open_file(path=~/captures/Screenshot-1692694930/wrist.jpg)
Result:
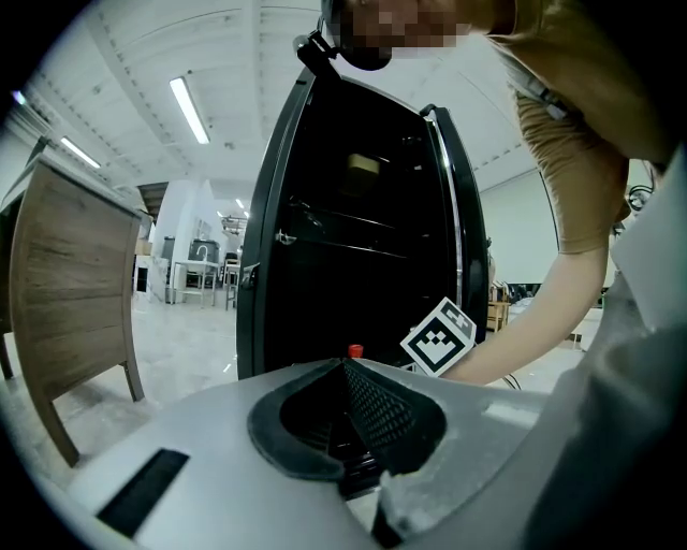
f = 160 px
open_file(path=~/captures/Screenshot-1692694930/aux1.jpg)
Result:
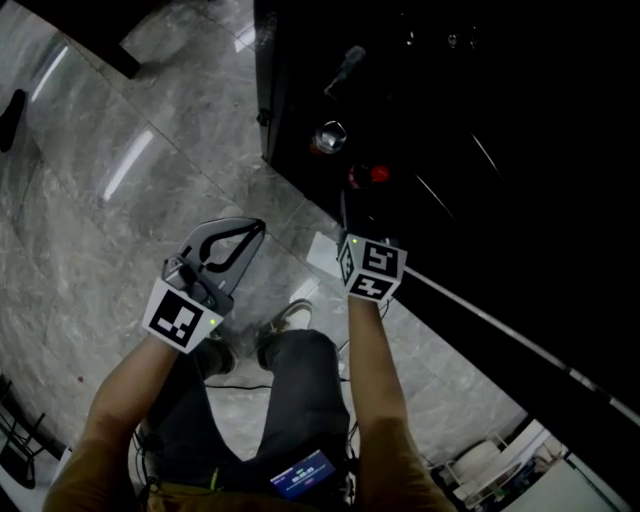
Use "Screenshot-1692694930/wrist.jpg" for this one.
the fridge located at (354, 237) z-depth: 29.7 cm
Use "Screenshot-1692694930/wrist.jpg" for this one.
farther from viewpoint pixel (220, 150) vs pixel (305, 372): Pixel (220, 150)
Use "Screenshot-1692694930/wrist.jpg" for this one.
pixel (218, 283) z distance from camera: 289.5 cm
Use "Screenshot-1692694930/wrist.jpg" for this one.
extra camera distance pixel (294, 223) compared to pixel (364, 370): 17.4 cm
